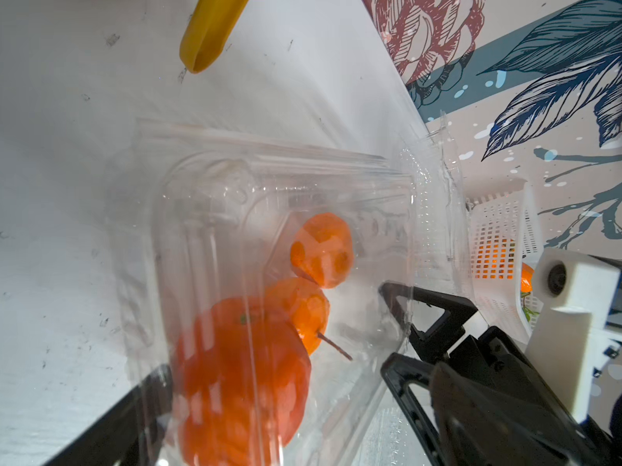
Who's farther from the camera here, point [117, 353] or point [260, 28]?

point [260, 28]

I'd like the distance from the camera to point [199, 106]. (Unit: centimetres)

18.3 cm

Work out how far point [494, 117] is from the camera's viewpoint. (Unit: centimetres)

46.5 cm

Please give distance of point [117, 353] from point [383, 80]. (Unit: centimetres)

40.0 cm

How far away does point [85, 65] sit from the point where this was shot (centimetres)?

13.8 cm

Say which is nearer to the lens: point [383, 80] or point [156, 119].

point [156, 119]

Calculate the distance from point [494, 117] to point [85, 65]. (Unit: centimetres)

56.0 cm

